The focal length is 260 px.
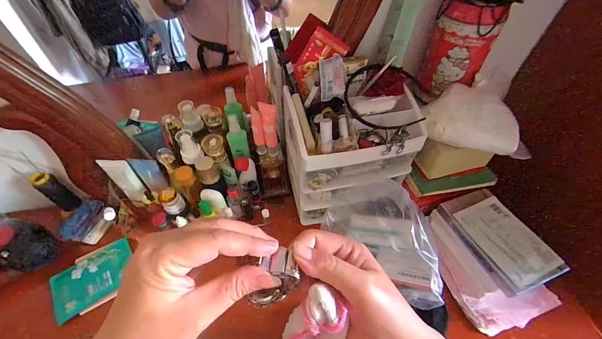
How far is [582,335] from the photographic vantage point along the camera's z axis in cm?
50.5

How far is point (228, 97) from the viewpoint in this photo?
594 millimetres

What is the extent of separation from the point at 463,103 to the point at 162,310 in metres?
0.510

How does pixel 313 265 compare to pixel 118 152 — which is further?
pixel 118 152

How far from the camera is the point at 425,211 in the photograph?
0.590m

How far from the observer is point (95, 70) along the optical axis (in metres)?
1.726

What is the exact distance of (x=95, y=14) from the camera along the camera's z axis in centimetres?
152.1

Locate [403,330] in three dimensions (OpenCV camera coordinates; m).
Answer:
(0.075, 0.117, 0.192)

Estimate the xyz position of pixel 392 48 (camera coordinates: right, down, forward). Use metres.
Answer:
(0.170, -0.223, 0.485)

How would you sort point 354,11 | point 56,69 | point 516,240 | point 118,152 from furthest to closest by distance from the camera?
point 56,69
point 118,152
point 516,240
point 354,11

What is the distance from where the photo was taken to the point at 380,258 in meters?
0.531

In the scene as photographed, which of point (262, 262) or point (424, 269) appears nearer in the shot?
point (262, 262)

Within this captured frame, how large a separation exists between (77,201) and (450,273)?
0.859 metres

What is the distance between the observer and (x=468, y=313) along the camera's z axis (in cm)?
49.2

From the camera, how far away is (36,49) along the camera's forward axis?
1.494 m

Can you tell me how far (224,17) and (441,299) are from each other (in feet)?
3.144

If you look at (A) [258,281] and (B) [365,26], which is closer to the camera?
(A) [258,281]

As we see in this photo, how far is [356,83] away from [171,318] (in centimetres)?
46.7

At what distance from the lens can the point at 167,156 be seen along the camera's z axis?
547 mm

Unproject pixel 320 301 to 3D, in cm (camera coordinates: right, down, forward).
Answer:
(1.4, 9.2, 18.3)

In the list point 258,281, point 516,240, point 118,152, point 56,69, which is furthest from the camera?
point 56,69

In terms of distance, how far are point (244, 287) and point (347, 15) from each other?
458 mm

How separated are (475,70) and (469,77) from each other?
0.014 meters
